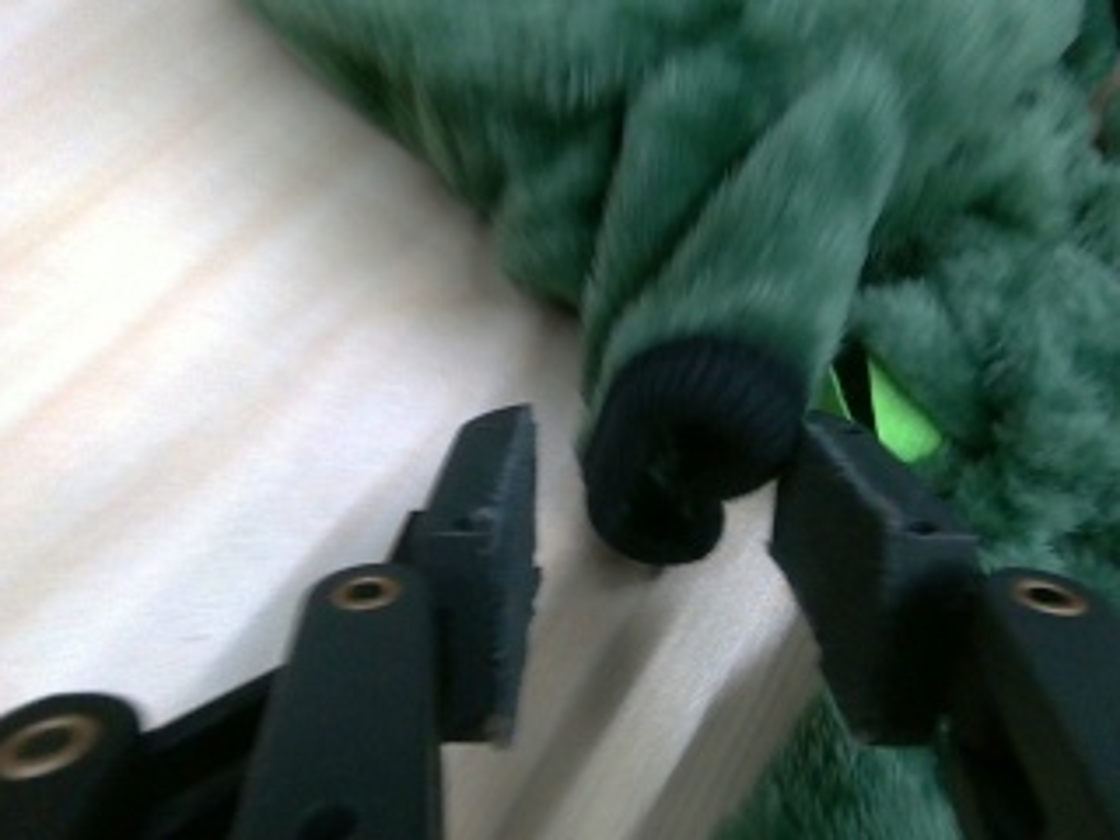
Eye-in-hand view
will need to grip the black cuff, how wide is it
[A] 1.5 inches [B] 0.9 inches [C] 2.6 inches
[B]
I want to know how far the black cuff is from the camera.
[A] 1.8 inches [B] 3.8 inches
[B]
